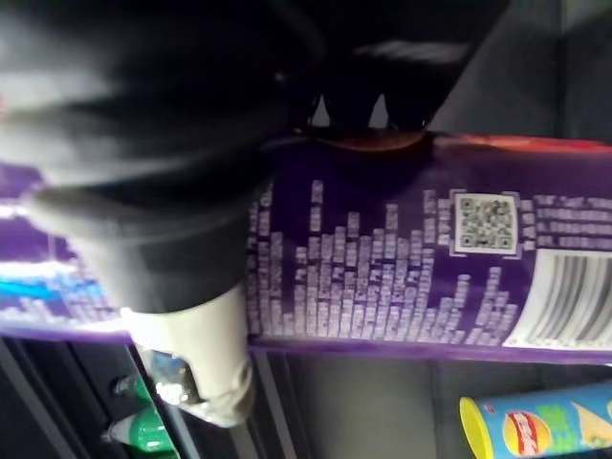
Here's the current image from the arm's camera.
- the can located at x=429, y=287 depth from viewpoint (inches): 3
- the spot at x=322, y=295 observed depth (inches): 3
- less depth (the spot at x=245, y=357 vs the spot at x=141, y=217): spot at x=141, y=217
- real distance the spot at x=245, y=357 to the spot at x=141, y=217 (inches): 2
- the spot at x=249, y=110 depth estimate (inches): 2
